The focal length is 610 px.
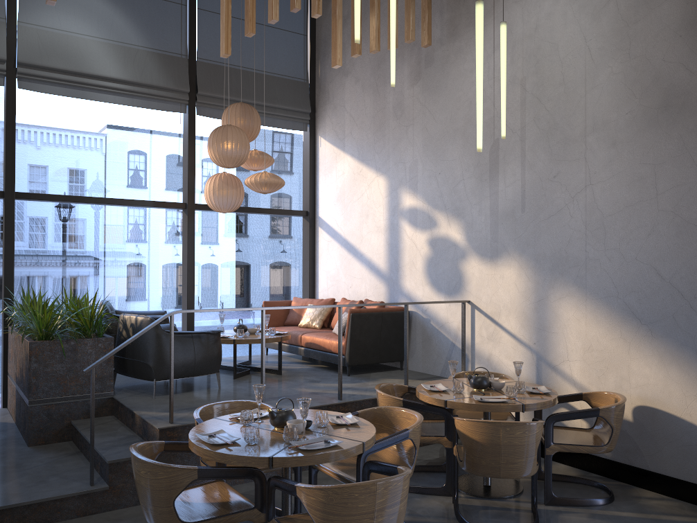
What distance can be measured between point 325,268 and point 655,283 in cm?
483

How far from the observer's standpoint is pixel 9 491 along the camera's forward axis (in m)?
4.21

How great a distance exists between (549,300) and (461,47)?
2875mm

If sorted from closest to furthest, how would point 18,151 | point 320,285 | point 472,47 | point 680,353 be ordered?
point 680,353 < point 472,47 < point 320,285 < point 18,151

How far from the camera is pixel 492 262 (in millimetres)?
6133

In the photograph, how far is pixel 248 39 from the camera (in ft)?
27.8

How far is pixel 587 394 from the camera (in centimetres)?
493

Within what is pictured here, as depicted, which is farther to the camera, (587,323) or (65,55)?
(65,55)

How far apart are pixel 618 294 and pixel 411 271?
262cm

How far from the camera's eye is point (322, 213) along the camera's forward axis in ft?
29.0

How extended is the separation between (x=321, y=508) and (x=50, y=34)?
6.61 m

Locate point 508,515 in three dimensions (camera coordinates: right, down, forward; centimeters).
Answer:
(111, 177, 426)

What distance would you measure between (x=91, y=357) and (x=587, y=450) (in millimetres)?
4233

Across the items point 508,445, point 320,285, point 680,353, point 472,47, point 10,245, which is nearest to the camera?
point 508,445

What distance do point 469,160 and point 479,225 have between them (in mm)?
704

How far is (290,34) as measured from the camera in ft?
29.1

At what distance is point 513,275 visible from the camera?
5.91 m

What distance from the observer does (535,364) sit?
569cm

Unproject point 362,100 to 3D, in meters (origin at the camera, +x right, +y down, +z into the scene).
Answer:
(0.19, -2.10, 8.04)

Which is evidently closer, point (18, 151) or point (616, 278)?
point (616, 278)

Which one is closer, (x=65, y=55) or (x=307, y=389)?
(x=307, y=389)

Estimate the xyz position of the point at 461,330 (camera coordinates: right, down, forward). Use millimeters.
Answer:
(1176, 720, 6376)

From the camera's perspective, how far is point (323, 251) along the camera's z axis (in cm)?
880
